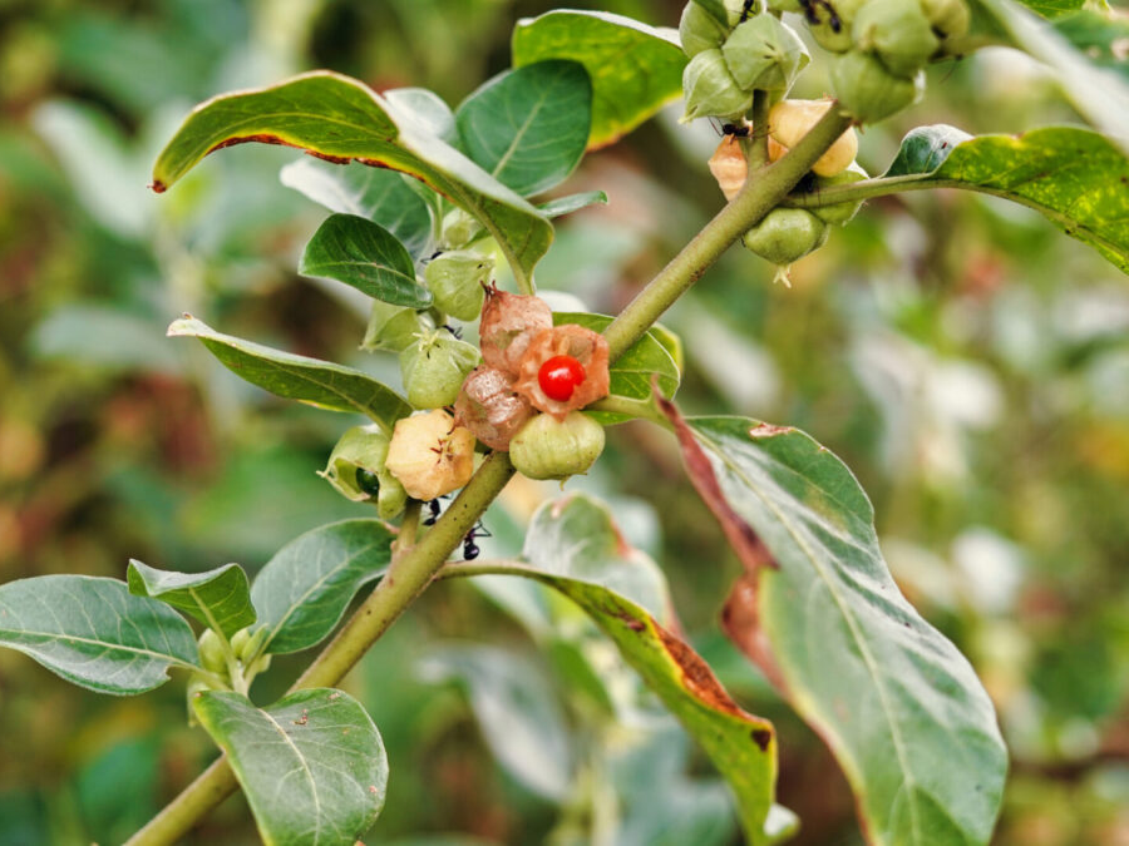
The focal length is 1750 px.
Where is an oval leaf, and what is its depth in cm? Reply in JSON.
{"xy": [355, 138], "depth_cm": 22.5}
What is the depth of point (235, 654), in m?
0.241
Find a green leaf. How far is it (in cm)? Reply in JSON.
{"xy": [847, 636], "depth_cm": 21.1}
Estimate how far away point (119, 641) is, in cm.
23.4
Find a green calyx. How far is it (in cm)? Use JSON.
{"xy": [365, 470], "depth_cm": 23.4}
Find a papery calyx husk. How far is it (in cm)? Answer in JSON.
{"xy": [576, 351], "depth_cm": 22.1}
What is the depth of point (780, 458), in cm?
23.1
